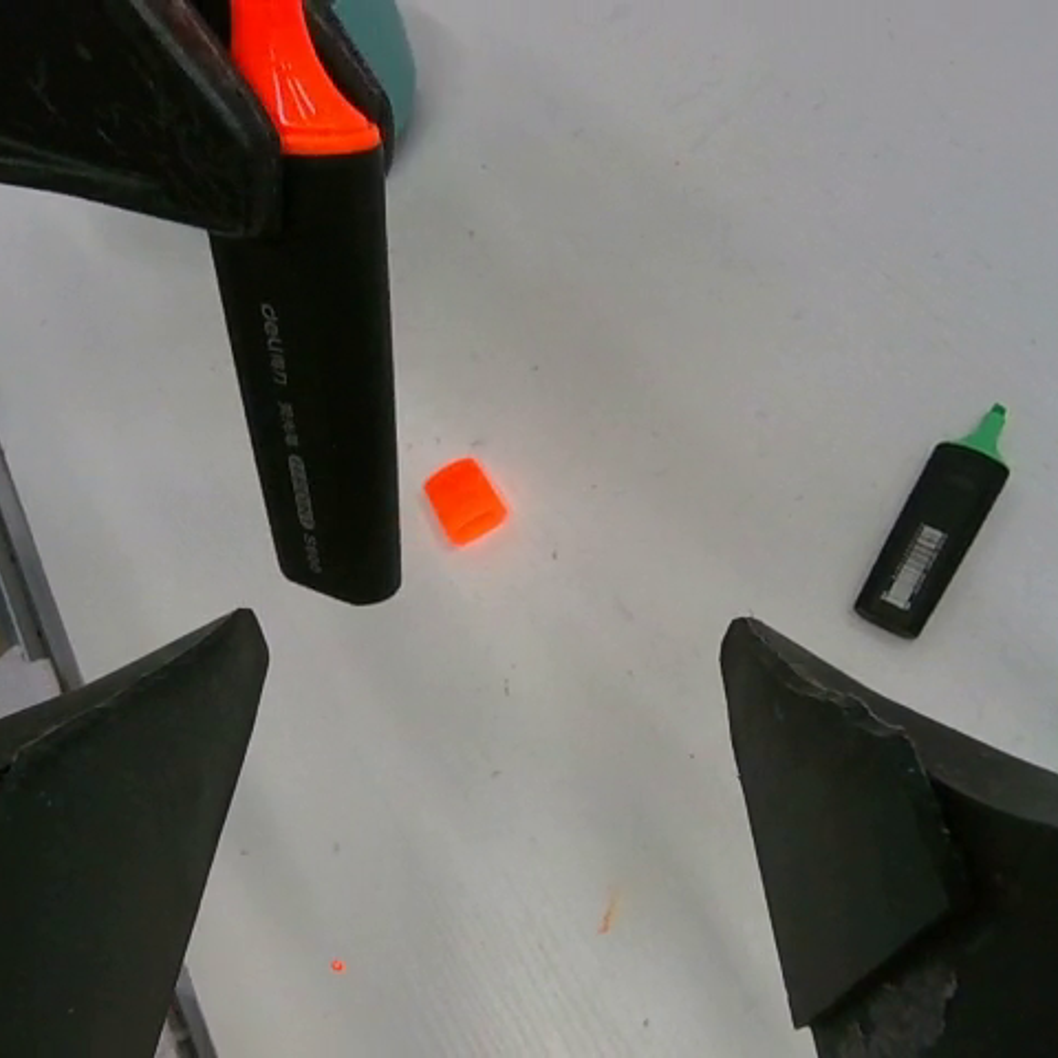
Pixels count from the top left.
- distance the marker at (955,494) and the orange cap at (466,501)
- 7.4 in.
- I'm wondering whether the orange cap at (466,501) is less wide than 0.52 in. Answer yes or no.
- No.
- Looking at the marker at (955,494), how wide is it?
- 1.0 in.
